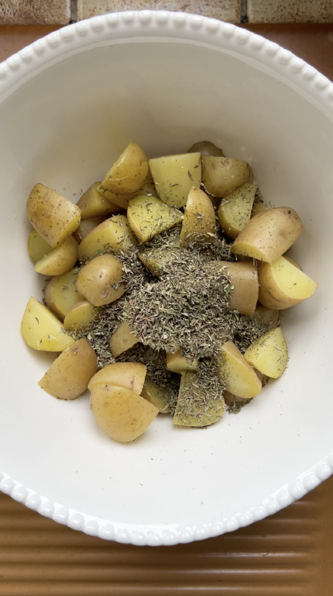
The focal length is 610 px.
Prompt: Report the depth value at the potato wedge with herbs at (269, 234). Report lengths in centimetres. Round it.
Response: 37 cm

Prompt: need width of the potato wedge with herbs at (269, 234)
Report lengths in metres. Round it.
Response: 0.03 m

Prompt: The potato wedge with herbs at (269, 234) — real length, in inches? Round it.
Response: 2 in

